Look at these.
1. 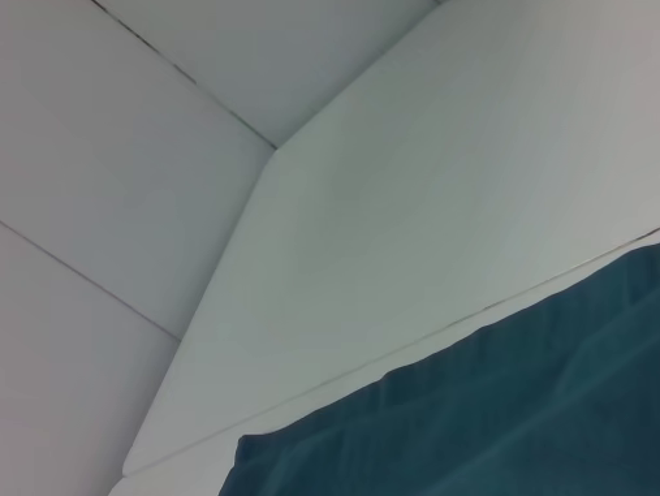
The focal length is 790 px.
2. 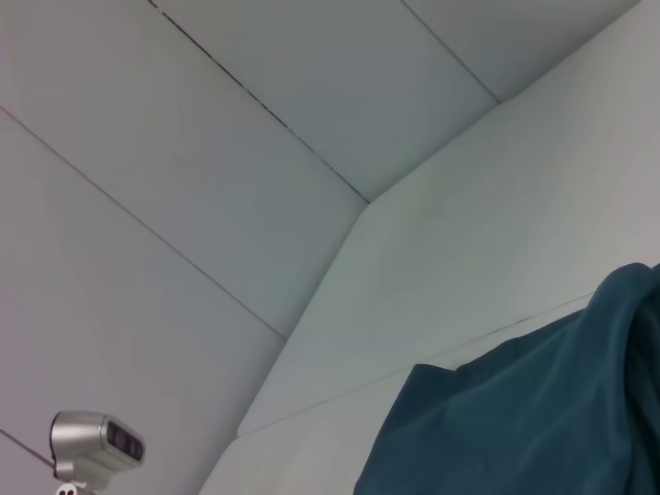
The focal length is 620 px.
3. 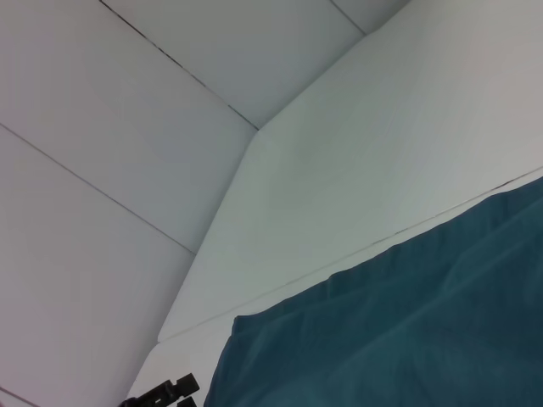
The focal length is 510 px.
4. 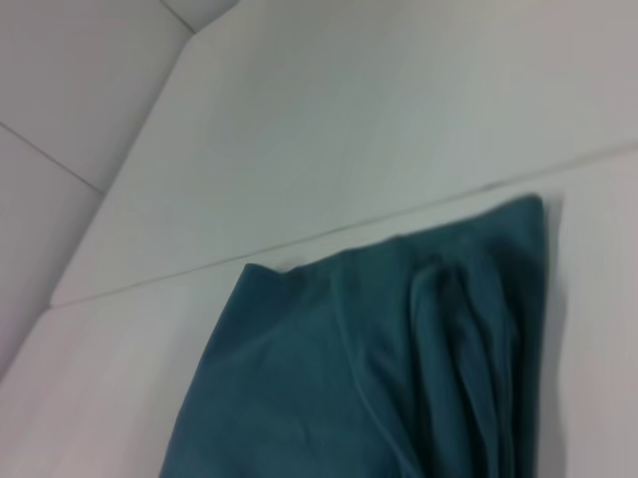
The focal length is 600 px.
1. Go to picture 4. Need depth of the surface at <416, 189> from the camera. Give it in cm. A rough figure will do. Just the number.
46
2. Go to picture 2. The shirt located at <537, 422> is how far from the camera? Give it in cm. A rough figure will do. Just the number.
44
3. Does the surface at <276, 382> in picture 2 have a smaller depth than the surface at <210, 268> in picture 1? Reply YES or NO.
YES.
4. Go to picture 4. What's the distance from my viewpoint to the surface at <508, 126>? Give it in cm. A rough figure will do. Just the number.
43
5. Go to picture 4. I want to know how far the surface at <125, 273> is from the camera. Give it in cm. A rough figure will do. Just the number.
76
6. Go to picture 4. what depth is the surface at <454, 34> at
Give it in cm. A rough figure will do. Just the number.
55
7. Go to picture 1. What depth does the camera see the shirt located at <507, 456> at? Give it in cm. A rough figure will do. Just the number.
41
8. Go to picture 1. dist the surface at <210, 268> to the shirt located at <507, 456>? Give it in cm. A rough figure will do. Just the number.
82
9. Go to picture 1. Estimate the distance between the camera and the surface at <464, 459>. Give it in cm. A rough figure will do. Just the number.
43
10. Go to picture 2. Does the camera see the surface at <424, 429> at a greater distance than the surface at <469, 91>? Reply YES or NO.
NO.
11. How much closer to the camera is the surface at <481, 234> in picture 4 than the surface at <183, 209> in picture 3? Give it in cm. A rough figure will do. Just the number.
74
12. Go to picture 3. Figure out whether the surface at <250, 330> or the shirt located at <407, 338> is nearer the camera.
shirt located at <407, 338>
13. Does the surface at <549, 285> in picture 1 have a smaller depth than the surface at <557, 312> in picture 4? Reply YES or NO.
NO.
